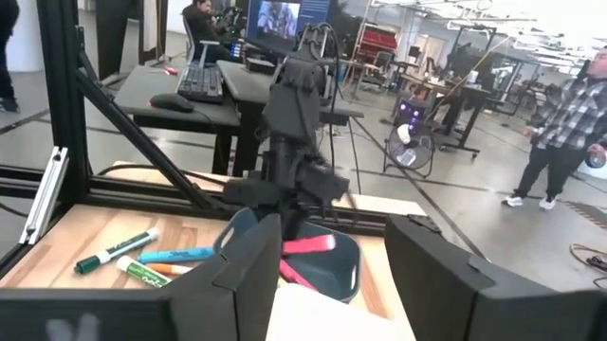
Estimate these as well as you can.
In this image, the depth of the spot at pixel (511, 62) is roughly 4248 mm.
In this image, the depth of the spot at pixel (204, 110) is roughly 953 mm.
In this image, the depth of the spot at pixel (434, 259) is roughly 73 mm.
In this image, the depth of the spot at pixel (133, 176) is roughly 632 mm.
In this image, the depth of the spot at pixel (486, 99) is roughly 4443 mm.
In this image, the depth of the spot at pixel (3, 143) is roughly 2140 mm.
